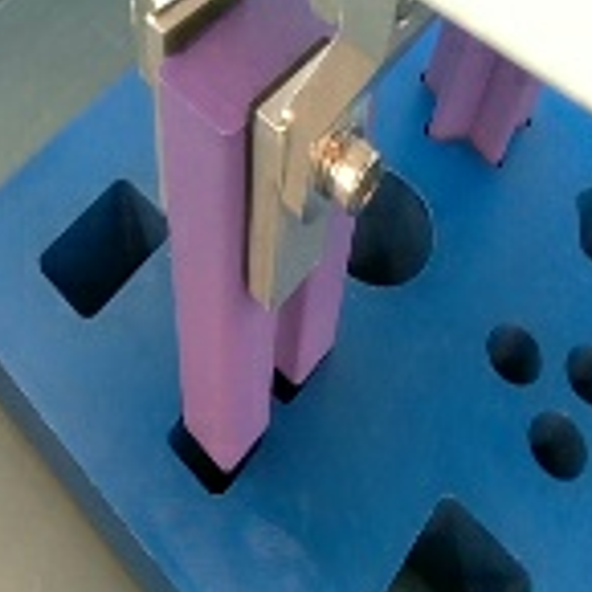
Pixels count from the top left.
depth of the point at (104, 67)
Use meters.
~0.331 meters

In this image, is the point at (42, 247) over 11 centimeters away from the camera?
yes

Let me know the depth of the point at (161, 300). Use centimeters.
~21.6 centimeters

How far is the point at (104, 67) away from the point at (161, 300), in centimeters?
~15.7 centimeters

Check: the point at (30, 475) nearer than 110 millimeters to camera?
no

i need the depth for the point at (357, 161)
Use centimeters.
~11.7 centimeters

